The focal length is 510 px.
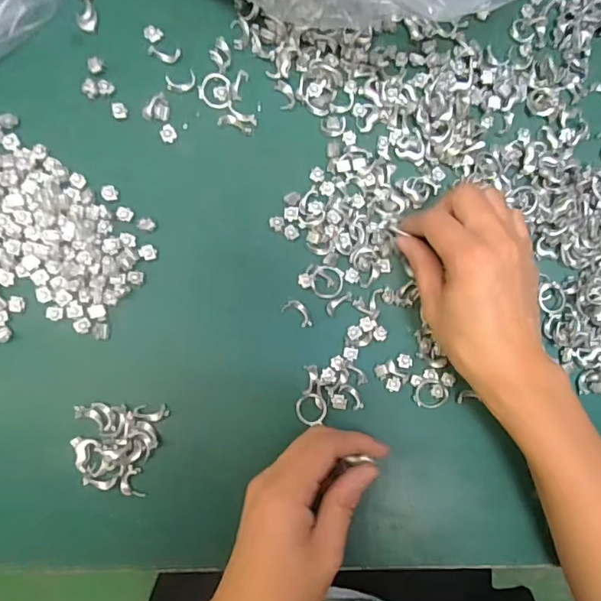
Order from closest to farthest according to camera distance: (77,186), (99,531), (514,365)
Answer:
1. (514,365)
2. (99,531)
3. (77,186)

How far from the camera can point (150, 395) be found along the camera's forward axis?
0.325 meters

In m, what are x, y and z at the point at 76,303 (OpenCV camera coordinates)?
(-0.131, 0.004, 0.329)

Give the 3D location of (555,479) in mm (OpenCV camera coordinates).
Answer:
(145, 102, 263)

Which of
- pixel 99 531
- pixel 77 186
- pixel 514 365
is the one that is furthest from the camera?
pixel 77 186

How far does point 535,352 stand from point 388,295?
0.335 ft

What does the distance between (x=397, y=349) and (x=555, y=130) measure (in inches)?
7.67

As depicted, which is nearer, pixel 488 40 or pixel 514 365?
pixel 514 365

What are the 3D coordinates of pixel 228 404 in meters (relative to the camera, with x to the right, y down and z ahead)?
(-0.044, 0.067, 0.324)

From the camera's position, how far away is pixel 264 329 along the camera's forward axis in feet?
1.083

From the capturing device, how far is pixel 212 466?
31.6cm

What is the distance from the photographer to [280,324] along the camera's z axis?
330 millimetres

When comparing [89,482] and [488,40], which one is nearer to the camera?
[89,482]

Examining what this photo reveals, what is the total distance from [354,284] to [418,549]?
180 millimetres

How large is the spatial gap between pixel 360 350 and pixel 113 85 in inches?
8.85

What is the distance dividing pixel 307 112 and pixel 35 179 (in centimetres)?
17.0

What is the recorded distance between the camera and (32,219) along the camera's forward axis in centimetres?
33.6

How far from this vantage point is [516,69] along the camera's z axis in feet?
1.183

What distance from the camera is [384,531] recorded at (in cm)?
31.3

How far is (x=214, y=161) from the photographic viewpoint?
0.349 metres

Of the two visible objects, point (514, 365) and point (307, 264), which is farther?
point (307, 264)

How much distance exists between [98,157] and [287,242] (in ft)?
0.410

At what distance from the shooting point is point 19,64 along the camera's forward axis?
1.153 ft
